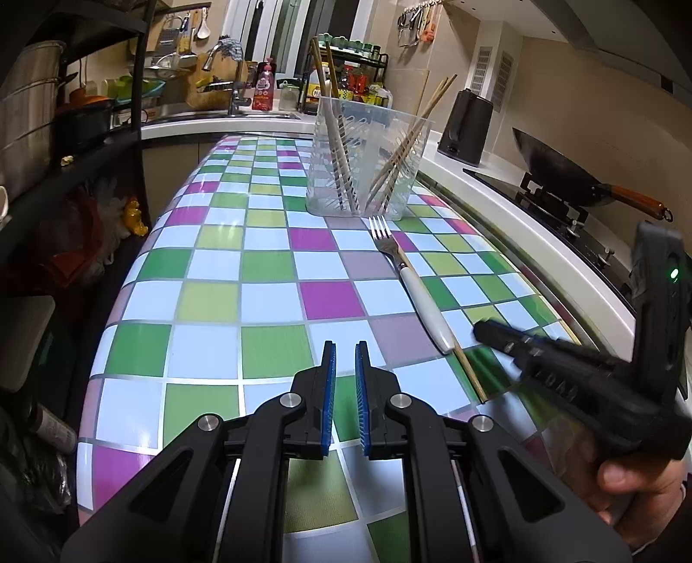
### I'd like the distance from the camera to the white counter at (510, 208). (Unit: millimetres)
The white counter at (510, 208) sits about 421 millimetres away.

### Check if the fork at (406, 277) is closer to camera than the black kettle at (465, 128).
Yes.

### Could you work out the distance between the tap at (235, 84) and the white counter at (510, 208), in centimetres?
~120.3 centimetres

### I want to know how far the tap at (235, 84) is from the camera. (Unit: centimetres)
I'd estimate 88.4 centimetres.

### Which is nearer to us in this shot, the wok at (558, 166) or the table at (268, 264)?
The table.

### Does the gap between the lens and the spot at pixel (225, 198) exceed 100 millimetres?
Yes.

